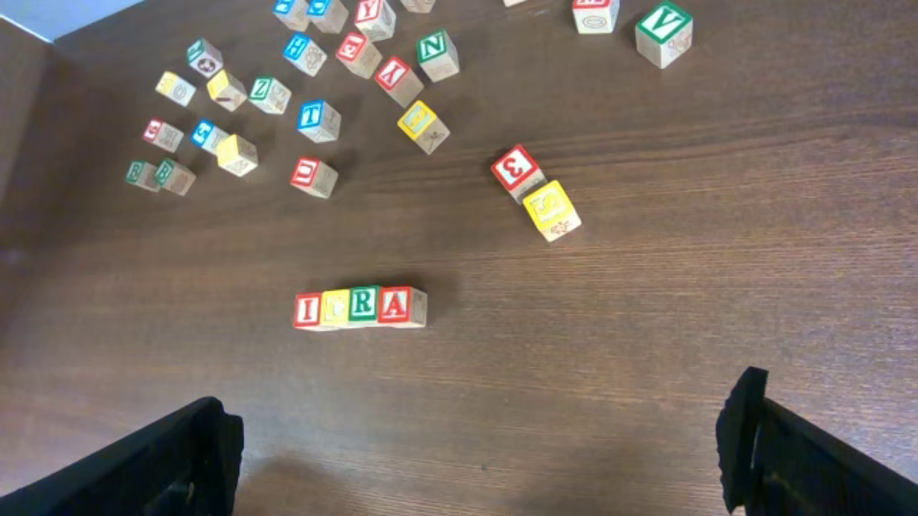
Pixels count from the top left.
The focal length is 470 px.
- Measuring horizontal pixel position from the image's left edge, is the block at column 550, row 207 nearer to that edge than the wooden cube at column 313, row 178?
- No
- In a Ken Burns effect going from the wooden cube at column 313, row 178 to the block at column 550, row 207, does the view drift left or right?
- Right
